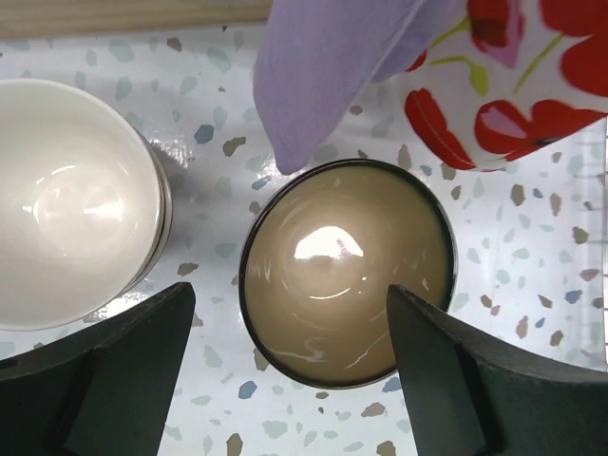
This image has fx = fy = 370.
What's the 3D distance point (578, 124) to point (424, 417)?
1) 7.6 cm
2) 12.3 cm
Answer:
2
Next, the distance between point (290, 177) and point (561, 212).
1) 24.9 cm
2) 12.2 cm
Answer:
1
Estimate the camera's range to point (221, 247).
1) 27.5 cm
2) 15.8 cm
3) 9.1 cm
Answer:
1
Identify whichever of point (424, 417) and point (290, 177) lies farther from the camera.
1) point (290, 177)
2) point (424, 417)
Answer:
1
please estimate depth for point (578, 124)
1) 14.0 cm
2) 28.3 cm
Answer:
1
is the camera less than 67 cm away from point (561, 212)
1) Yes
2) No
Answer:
1
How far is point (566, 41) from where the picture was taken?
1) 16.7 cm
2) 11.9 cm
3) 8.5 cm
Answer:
2
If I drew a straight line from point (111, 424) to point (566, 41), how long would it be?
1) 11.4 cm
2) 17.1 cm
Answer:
2
